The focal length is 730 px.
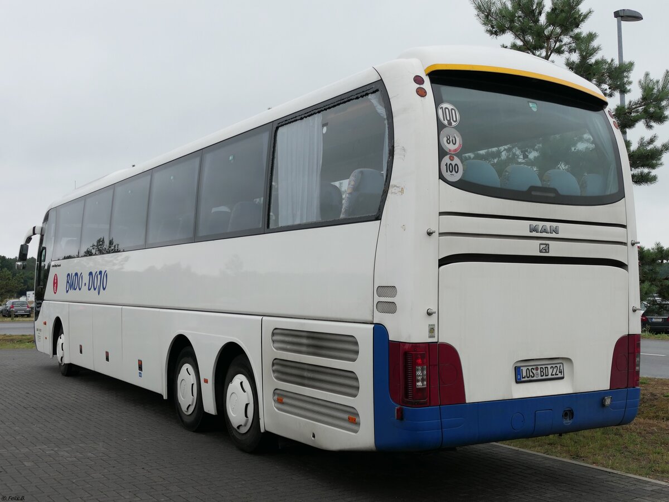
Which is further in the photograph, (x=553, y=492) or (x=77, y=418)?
(x=77, y=418)

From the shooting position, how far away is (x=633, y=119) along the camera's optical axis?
36.6 ft

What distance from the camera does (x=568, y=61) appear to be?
11.1 meters

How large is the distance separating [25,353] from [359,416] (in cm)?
1784

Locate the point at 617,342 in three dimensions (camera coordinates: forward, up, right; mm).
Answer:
(6414, -805, 2488)

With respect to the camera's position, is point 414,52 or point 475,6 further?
point 475,6

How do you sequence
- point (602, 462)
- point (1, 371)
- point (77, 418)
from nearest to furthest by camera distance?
1. point (602, 462)
2. point (77, 418)
3. point (1, 371)

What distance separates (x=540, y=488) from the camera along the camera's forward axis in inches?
251

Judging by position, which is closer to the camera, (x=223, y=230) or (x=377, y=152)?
(x=377, y=152)

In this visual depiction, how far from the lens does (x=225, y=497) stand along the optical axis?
6.03 m

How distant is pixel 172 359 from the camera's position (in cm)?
939

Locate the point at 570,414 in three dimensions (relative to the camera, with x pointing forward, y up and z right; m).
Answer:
(6.00, -1.34, 1.94)

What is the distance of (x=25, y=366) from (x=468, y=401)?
46.8 ft

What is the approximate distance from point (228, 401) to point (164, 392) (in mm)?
1976

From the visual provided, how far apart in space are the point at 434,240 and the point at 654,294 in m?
6.96

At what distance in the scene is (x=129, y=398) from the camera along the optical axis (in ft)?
39.0

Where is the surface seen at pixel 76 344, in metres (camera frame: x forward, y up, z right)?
(13.34, -1.70, -4.72)

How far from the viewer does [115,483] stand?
6.48 metres

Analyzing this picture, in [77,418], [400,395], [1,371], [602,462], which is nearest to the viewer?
[400,395]

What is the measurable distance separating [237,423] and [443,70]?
165 inches

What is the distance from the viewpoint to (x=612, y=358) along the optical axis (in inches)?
250

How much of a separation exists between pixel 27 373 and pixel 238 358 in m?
9.70

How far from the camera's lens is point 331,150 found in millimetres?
6441
